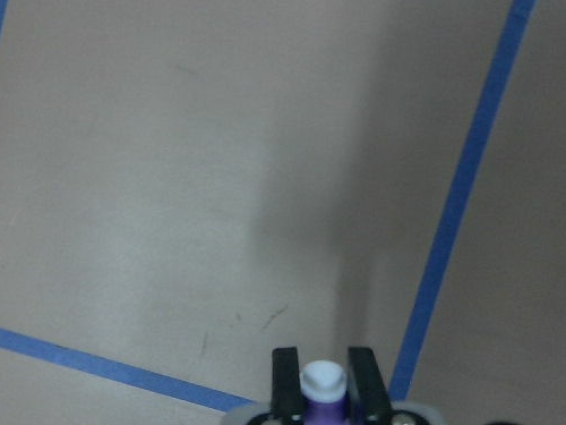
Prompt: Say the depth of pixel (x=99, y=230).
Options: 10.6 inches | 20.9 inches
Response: 10.6 inches

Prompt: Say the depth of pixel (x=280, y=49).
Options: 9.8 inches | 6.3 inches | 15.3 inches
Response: 9.8 inches

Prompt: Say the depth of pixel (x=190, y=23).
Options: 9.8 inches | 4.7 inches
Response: 9.8 inches

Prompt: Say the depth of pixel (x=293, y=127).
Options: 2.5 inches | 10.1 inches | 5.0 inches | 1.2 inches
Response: 10.1 inches

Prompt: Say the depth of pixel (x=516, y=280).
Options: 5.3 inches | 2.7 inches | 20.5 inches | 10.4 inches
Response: 10.4 inches

